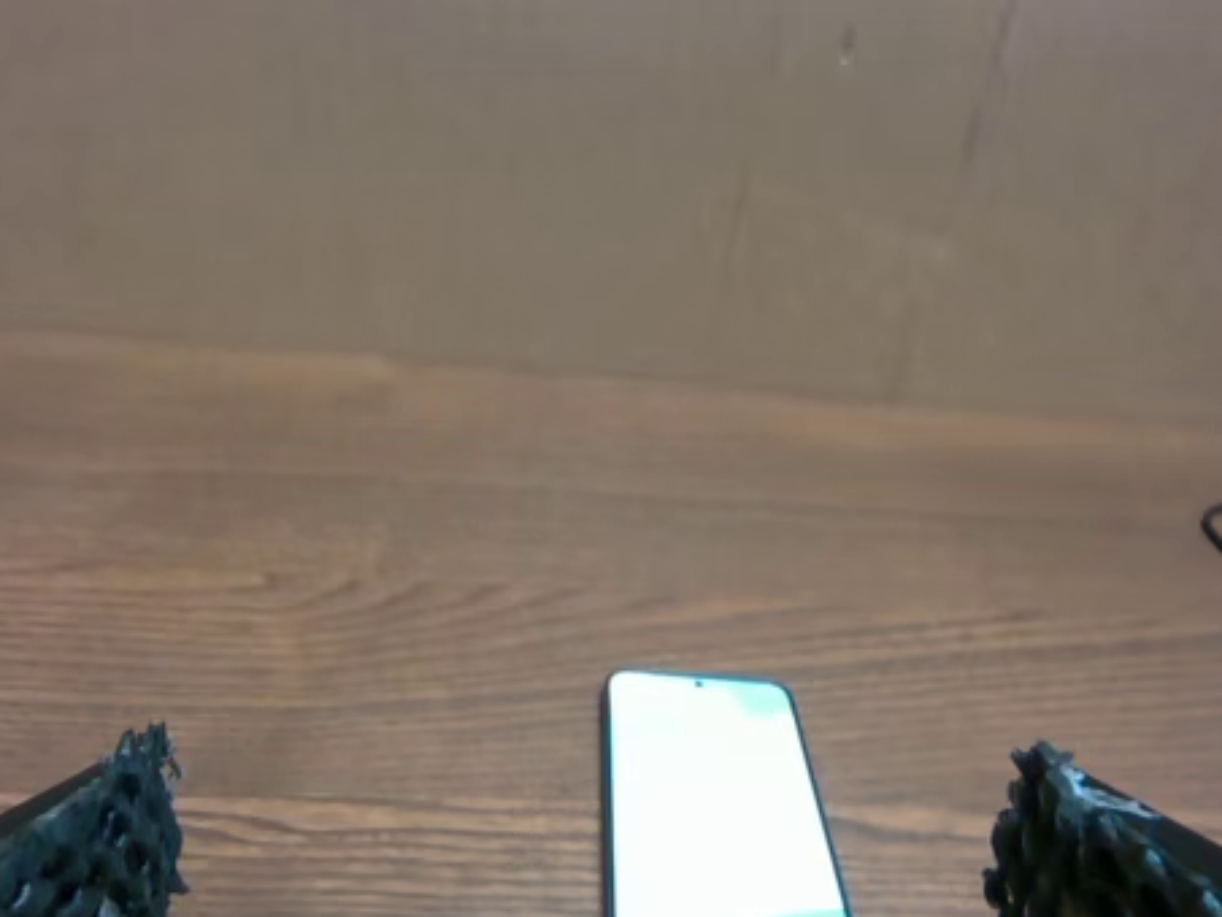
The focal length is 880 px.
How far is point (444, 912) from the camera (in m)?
0.263
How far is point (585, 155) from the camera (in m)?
0.559
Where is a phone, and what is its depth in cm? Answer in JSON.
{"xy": [725, 904], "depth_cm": 26.9}
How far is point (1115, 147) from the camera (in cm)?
58.5
